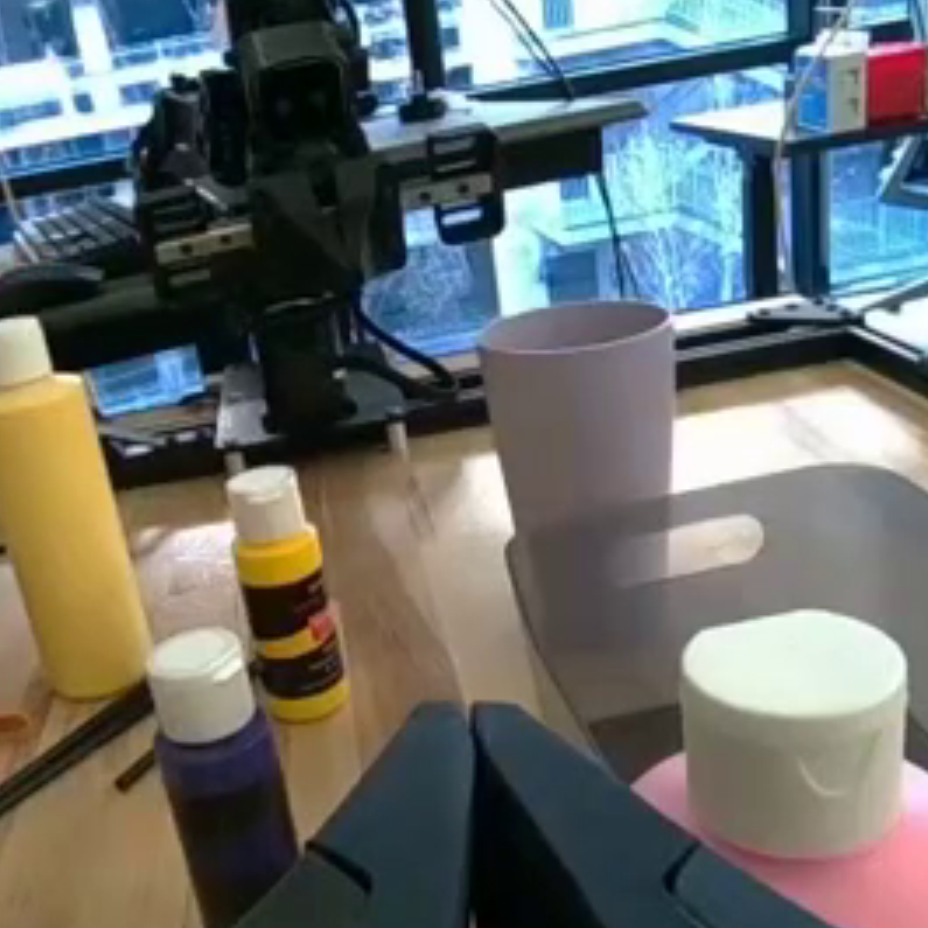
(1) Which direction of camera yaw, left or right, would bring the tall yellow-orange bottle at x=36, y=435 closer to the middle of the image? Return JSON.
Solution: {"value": "left"}
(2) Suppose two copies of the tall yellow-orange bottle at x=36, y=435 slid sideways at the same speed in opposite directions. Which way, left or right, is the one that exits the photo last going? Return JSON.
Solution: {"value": "right"}
